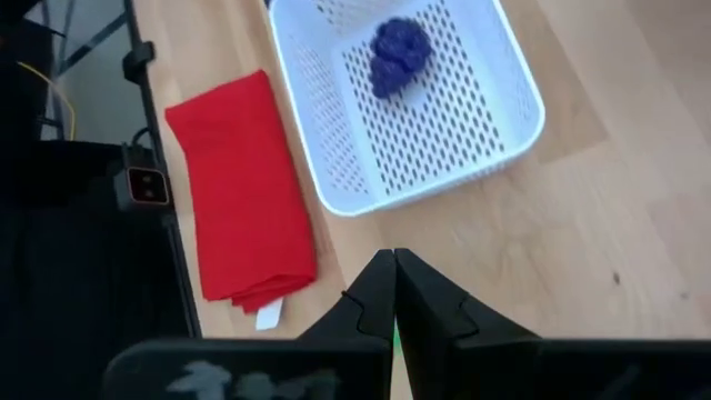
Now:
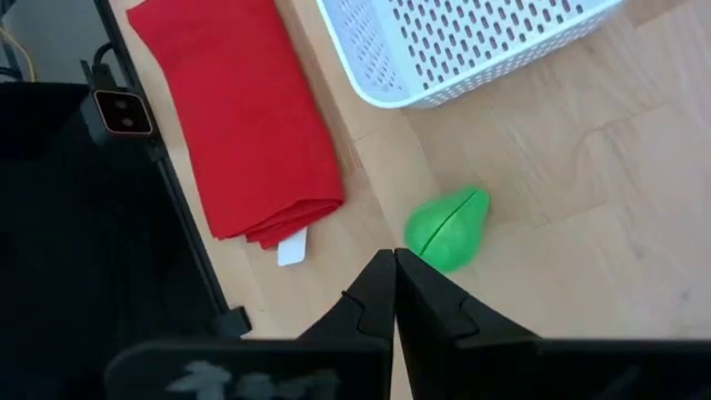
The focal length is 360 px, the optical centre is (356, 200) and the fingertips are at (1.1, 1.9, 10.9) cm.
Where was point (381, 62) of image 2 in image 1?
[350, 172]
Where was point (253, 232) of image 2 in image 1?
[239, 297]
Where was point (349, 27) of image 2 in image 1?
[324, 147]
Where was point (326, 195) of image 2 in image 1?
[301, 271]
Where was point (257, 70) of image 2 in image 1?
[258, 164]
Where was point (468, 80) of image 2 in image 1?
[420, 191]
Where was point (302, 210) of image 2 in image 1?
[281, 282]
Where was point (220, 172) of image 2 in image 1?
[218, 242]
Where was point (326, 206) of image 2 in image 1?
[300, 280]
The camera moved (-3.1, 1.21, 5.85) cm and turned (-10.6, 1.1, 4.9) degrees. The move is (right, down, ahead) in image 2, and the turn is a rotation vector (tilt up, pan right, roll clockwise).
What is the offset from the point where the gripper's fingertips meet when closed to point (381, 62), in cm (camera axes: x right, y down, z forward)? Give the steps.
Match in image 1: (350, 172)
Lens distortion: small
With the camera's turn undone = (350, 172) rotated by (10.6, -1.1, -4.9) degrees = (337, 104)
Parallax in x = 337 − 381 = -44 px
Pixels from centre = 337 − 356 = -19 px
Depth = (focal length × move right − pixels from centre × move ahead) ÷ parallax = (360 × (-3.1) − (-19) × 5.85) ÷ (-44) = (-1116 − (-111.15)) ÷ (-44) = -1004.85 ÷ (-44) = 22.8 cm
Right of the camera = (x − centre x) × depth ÷ focal length = (381 − 356) × 22.8 ÷ 360 = 1.6 cm
Down from the camera = (y − centre y) × depth ÷ focal length = (62 − 200) × 22.8 ÷ 360 = -8.7 cm
From the fingertips = (right, down, depth) − fingertips = (1.6, -8.7, 22.8) − (1.1, 1.9, 10.9) = (0.5, -10.6, 11.9) cm
Between the fingers? no
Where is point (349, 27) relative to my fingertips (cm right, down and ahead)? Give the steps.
Match in image 1: (324, 147)
Lens distortion: small
With the camera's turn undone = (324, 147) rotated by (10.6, -1.1, -4.9) degrees = (308, 80)
Parallax in y = 80 − 27 = 53 px
Pixels from centre = 80 − 200 = -120 px
Depth = (focal length × move down − pixels from centre × move ahead) ÷ parallax = (360 × 1.21 − (-120) × 5.85) ÷ 53 = (435.6 − (-702)) ÷ 53 = 1137.6 ÷ 53 = 21.5 cm
Right of the camera ≈ -0.4 cm
Down from the camera ≈ -10.5 cm
From the fingertips = (right, down, depth) − fingertips = (-0.4, -10.5, 21.5) − (1.1, 1.9, 10.9) = (-1.5, -12.4, 10.6) cm
Between the fingers? no
